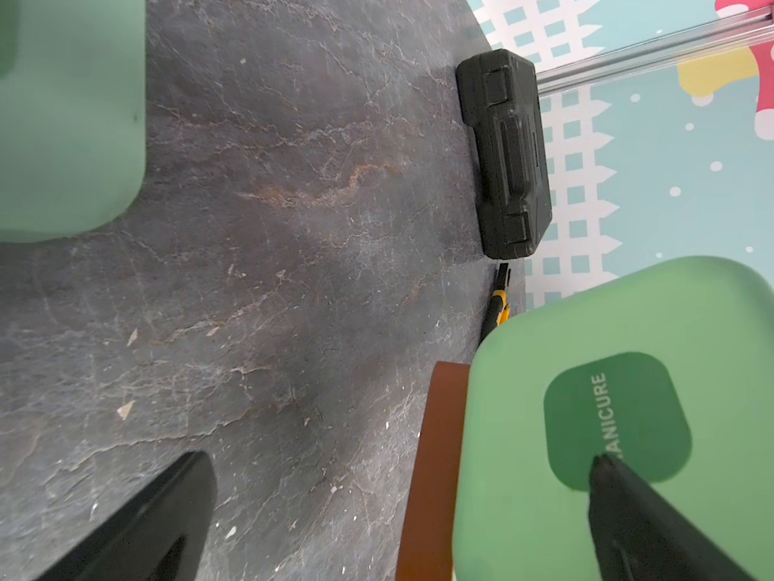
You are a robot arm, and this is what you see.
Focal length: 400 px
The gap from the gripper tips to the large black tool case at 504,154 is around 44.1 cm.
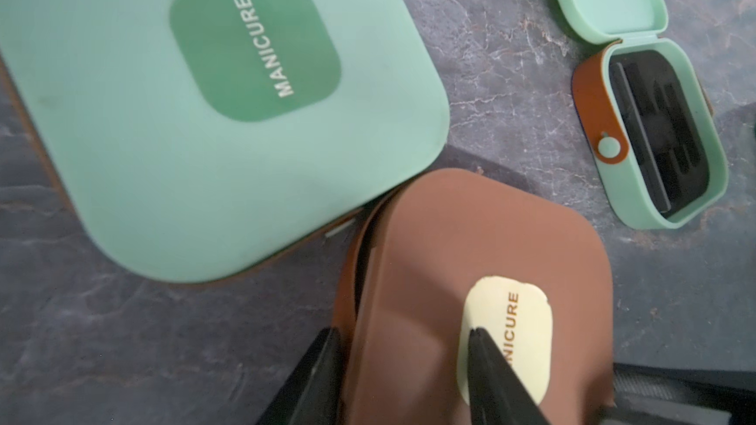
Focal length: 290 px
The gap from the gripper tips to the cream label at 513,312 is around 4.1 cm.
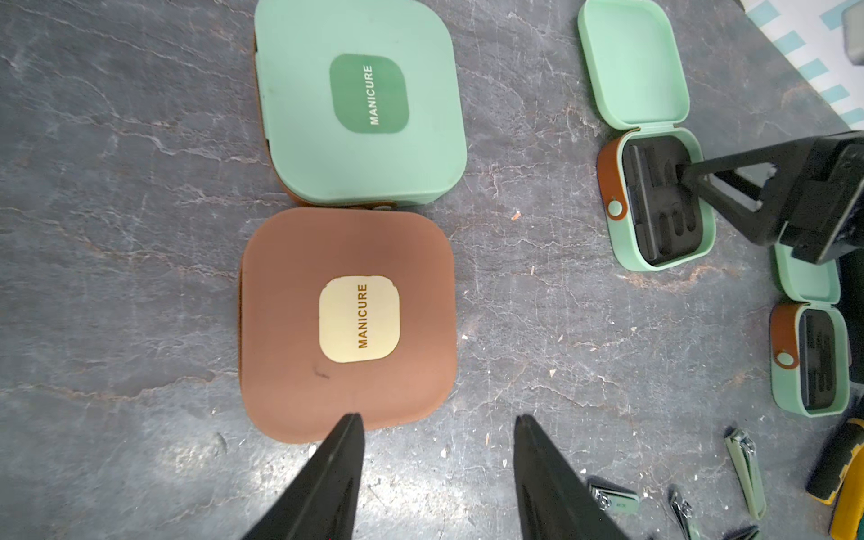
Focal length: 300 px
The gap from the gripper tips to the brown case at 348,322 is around 7.4 cm.
